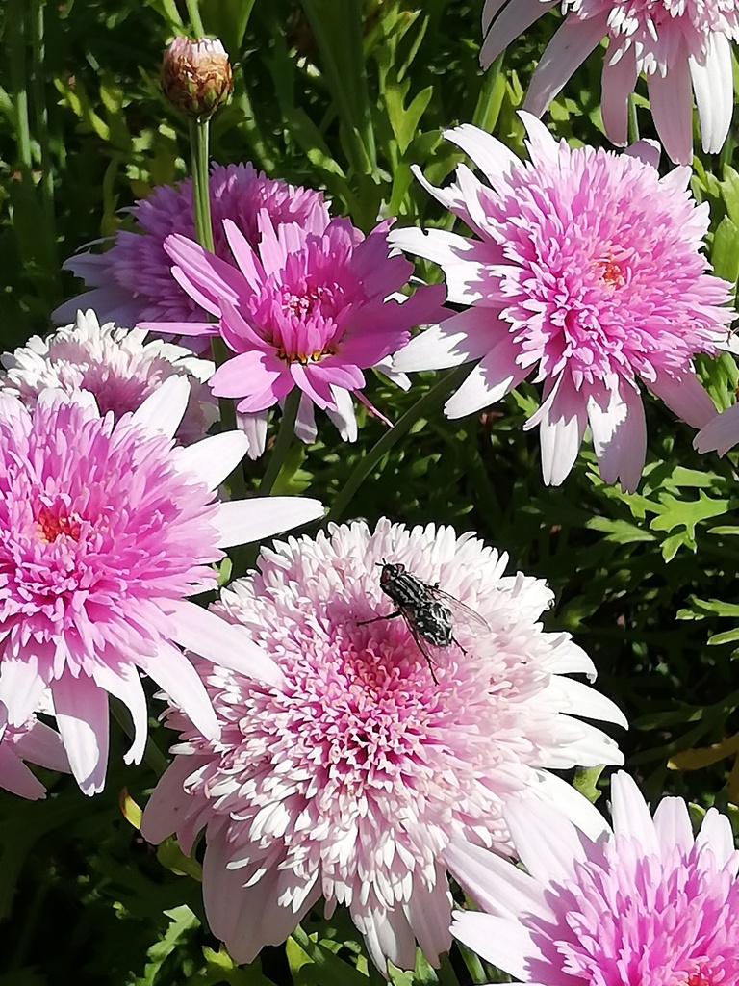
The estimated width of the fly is 0.2 inches.
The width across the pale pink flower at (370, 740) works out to 1.7 inches.
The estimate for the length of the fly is 0.4 inches.
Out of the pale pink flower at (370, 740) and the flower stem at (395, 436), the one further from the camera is the flower stem.
